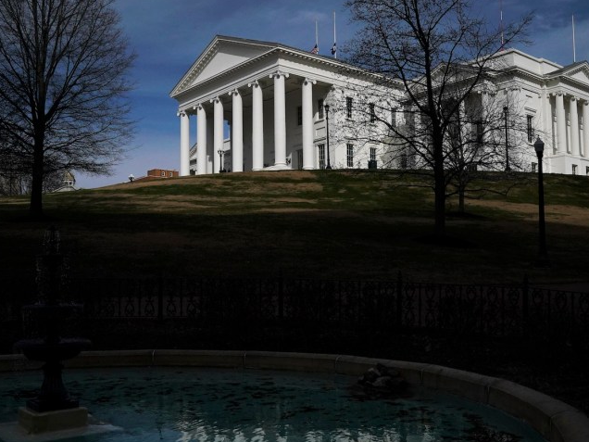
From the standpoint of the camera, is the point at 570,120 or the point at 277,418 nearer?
the point at 277,418

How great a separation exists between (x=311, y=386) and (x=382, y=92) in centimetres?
2732

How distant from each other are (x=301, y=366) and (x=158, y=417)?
294cm

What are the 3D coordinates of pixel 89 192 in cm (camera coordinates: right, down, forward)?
(-1482, -207, 4539)

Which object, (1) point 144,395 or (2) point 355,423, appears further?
(1) point 144,395

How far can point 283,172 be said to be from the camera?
54550 mm

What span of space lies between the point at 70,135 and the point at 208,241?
32.7ft

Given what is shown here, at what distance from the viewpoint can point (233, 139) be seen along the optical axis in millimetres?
70133

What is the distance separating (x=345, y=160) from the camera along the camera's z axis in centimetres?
6793

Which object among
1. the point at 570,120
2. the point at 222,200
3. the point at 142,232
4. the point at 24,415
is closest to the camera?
the point at 24,415

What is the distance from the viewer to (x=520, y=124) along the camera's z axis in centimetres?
3292

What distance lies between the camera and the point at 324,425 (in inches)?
283

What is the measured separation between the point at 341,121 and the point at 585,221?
25.9 metres

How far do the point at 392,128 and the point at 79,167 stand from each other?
570 inches

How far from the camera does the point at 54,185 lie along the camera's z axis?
56817 millimetres

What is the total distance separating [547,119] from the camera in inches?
2919

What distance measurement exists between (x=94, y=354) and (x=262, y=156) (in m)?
55.7

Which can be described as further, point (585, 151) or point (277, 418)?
point (585, 151)

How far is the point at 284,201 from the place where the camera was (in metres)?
40.8

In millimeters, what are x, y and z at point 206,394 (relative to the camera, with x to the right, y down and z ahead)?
(-1226, 2396, 8677)

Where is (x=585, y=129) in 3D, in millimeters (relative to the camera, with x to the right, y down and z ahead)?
(36075, -11342, 80030)

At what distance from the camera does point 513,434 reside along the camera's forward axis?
22.6 ft

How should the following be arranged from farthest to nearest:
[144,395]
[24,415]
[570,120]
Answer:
[570,120]
[144,395]
[24,415]
